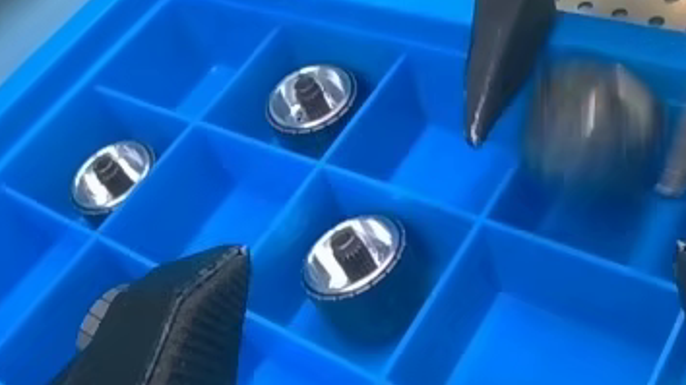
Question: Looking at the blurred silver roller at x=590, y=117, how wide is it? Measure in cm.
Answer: Close to 3.6 centimetres.

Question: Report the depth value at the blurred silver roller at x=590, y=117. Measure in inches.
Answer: 7.8 inches or so.

